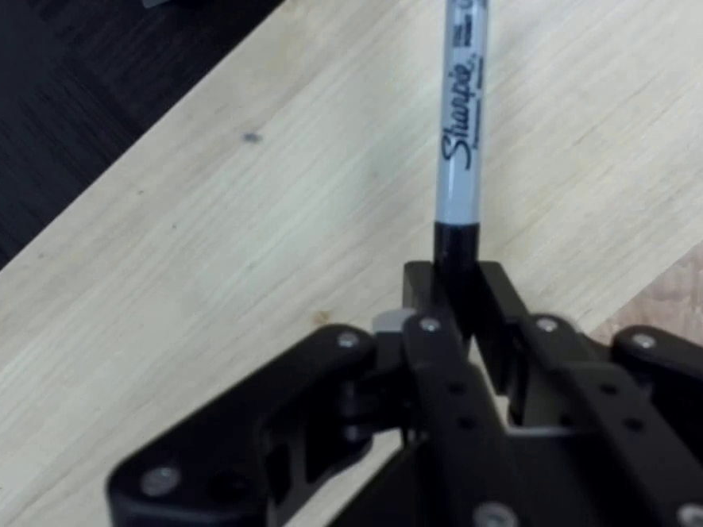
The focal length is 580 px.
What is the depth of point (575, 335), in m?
0.125
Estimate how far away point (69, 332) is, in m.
0.204
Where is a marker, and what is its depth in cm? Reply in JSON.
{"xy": [458, 194], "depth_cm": 15.9}
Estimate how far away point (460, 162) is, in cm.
15.8
